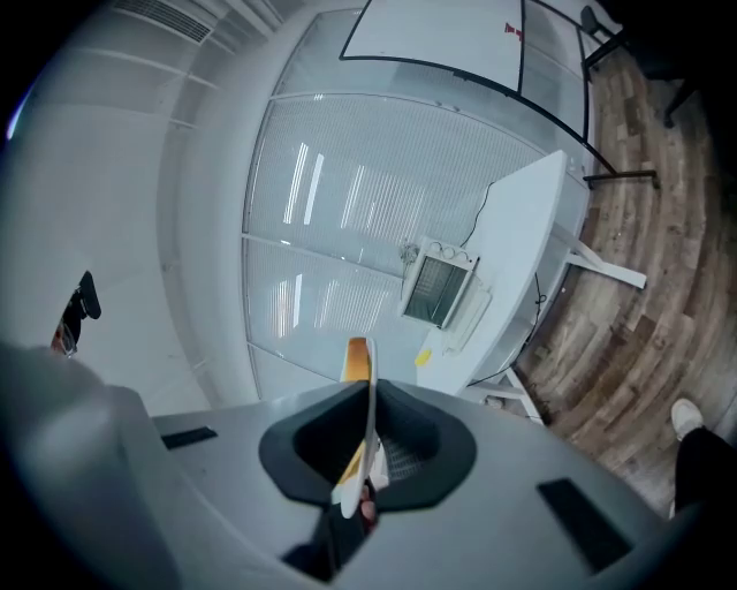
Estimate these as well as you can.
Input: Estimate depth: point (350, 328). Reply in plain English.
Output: The depth is 135.3 cm.
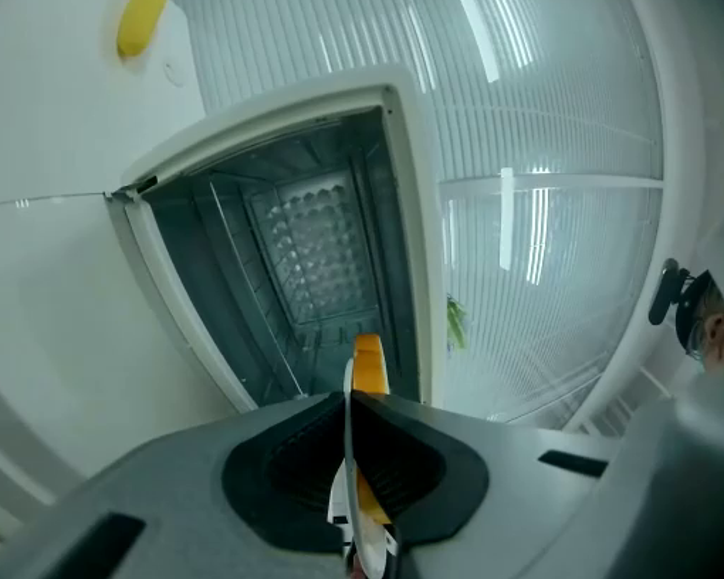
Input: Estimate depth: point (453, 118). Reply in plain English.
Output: The depth is 35.0 cm.
